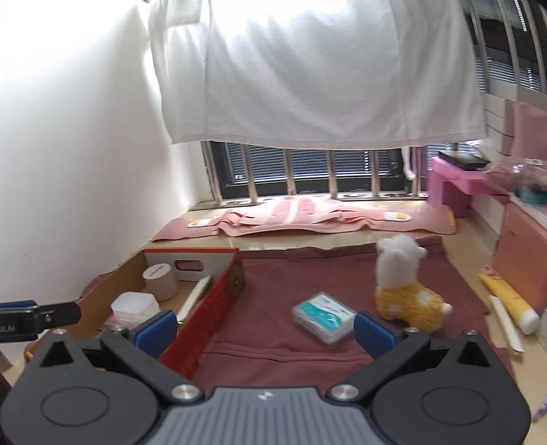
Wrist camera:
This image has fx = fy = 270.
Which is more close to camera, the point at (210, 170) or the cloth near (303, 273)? cloth near (303, 273)
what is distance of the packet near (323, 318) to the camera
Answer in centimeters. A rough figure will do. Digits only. 33
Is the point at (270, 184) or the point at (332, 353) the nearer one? point at (332, 353)
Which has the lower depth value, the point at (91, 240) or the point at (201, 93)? point at (91, 240)
